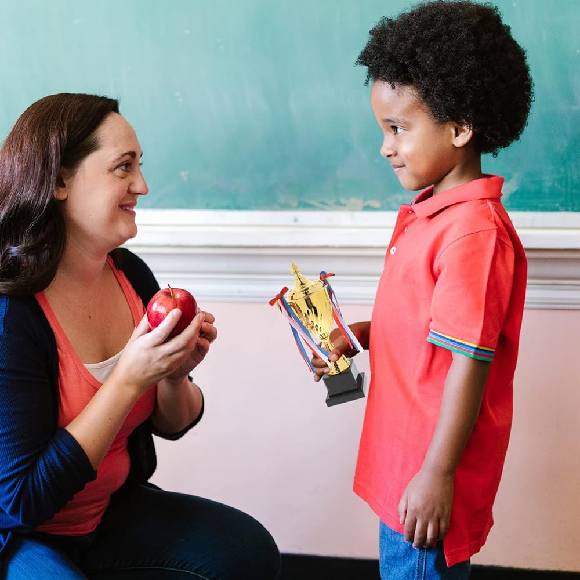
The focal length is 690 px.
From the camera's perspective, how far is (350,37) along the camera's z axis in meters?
1.35

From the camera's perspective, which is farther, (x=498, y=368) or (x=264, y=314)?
(x=264, y=314)

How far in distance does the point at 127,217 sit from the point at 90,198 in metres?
0.07

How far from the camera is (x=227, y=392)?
5.06 ft

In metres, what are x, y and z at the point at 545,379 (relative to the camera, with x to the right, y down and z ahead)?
(0.53, 0.19, 1.44)

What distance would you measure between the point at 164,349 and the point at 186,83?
0.66 metres

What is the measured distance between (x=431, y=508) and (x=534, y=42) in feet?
2.92

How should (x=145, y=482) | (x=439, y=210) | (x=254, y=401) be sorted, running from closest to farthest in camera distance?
(x=439, y=210) < (x=145, y=482) < (x=254, y=401)

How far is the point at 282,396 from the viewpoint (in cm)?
152

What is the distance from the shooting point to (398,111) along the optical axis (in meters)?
1.01

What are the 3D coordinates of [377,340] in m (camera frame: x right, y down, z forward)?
(0.14, 0.08, 1.10)

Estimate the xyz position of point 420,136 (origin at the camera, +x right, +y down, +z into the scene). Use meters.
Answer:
(0.19, -0.22, 1.00)

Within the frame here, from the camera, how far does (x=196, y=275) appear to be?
4.85 ft

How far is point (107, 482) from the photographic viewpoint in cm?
114

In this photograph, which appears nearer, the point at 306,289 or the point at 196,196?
the point at 306,289

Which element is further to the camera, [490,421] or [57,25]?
[57,25]

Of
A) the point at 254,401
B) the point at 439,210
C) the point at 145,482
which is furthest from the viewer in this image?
the point at 254,401

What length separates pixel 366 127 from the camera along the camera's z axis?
1.38 metres

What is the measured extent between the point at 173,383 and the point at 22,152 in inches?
17.6

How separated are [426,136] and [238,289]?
1.98 ft

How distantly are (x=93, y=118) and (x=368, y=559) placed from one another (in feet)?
3.65

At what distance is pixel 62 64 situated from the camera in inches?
56.8

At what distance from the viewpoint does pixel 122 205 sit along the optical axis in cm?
110
